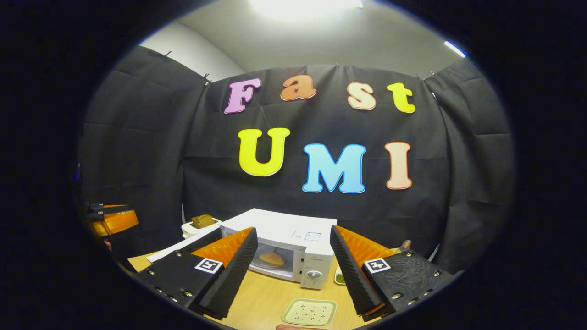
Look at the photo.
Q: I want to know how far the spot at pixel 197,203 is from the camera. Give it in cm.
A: 78.7 cm
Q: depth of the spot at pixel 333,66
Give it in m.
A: 0.647 m
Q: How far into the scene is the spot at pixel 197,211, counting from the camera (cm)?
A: 78.1 cm
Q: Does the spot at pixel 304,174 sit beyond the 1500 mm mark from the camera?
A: no
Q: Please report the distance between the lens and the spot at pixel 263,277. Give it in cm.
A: 39.7 cm
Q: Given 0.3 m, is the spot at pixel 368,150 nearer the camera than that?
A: no
